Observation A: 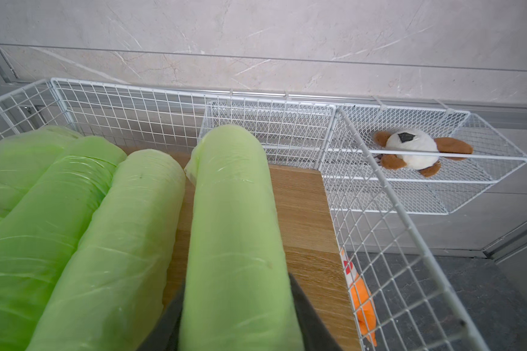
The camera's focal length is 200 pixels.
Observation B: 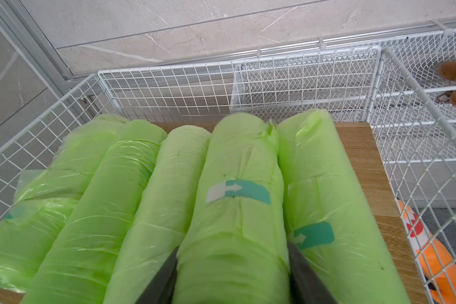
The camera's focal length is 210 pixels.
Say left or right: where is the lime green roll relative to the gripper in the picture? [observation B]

right

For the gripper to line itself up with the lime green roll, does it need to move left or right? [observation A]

left

